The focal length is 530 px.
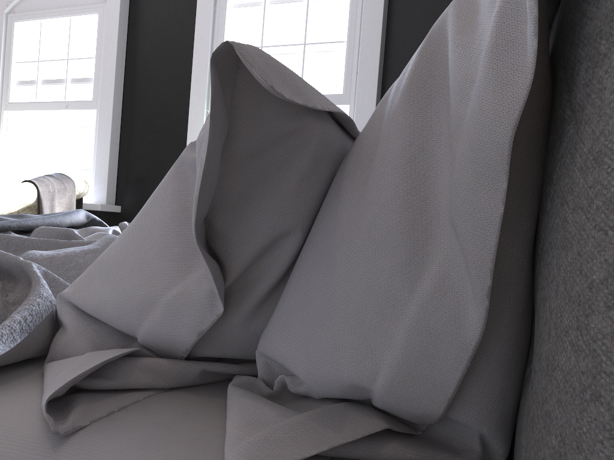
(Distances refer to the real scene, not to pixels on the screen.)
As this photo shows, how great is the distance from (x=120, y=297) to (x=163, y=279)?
2.8 inches

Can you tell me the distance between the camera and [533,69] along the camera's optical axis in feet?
1.17

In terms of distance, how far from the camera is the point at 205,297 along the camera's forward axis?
630mm

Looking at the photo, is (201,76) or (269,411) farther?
(201,76)

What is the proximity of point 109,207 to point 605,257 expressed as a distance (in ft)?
18.3

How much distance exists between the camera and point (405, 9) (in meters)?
4.47

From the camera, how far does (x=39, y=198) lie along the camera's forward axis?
4194mm

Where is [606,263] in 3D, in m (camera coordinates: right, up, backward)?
(0.17, -0.01, -0.30)

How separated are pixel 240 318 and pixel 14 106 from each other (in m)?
6.45

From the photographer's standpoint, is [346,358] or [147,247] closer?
[346,358]

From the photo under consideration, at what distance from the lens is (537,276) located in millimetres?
453

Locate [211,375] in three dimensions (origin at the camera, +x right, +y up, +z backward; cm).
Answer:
(-13, -18, -71)

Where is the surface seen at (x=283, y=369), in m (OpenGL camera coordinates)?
(-0.03, -0.16, -0.64)

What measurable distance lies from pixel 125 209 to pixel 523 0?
5.56 metres

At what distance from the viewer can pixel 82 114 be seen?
18.8 ft

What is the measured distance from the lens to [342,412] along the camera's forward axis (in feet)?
1.73

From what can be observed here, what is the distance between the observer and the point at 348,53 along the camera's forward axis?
4.54 m

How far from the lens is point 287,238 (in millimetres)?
633

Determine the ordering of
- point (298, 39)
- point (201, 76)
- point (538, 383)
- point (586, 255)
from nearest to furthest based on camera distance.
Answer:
1. point (586, 255)
2. point (538, 383)
3. point (298, 39)
4. point (201, 76)

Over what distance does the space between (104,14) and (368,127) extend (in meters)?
5.84

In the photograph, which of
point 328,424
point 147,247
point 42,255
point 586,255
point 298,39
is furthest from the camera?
point 298,39

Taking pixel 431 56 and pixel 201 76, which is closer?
pixel 431 56

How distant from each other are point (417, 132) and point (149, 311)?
1.29 feet
